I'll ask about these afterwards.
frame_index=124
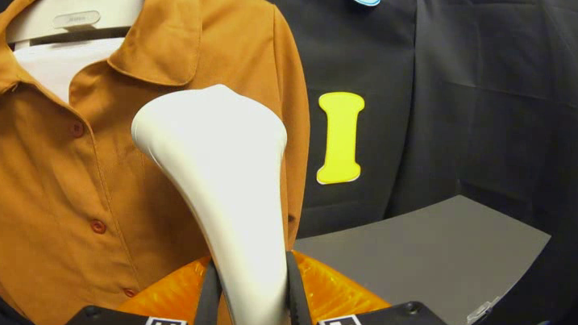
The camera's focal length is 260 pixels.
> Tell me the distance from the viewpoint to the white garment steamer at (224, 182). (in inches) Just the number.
4.6
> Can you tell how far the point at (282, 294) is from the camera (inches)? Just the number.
4.4
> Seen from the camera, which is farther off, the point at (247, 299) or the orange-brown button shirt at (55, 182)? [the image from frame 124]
orange-brown button shirt at (55, 182)
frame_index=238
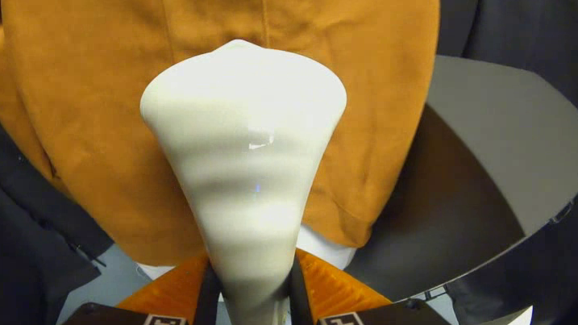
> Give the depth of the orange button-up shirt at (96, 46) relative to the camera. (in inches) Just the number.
4.9
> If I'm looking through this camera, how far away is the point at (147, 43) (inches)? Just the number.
5.5
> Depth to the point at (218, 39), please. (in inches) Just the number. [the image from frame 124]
7.7
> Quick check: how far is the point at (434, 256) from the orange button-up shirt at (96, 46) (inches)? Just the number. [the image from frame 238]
14.6
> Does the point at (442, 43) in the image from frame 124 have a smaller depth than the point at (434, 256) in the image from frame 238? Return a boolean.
false
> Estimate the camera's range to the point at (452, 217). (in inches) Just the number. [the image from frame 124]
18.5
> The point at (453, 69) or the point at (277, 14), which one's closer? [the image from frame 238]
point at (277, 14)
